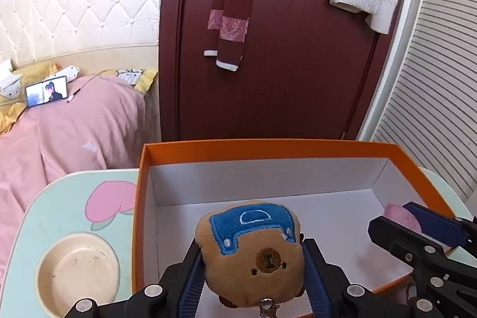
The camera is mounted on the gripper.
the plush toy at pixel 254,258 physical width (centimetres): 4.4
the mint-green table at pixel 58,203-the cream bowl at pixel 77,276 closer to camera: cream bowl
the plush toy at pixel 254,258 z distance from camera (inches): 3.8
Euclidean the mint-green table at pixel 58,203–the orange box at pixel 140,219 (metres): 0.137
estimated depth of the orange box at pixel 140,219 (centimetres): 12.2
